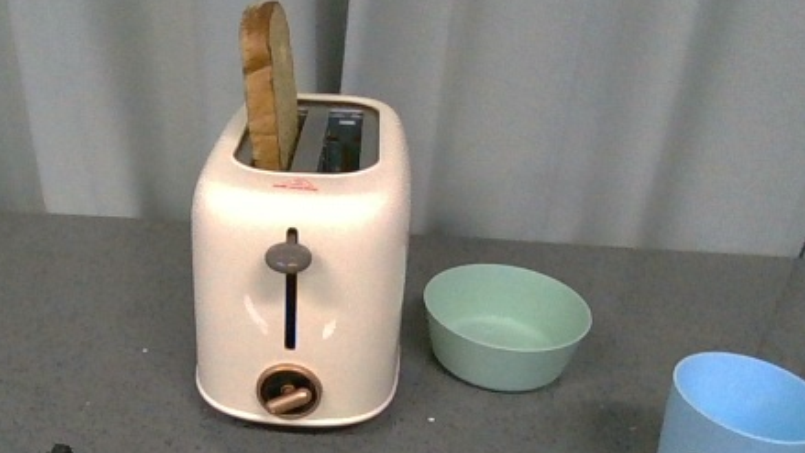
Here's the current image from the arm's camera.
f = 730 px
the green bowl width across (cm) ... 11.5
the green bowl depth (cm) ... 58.6
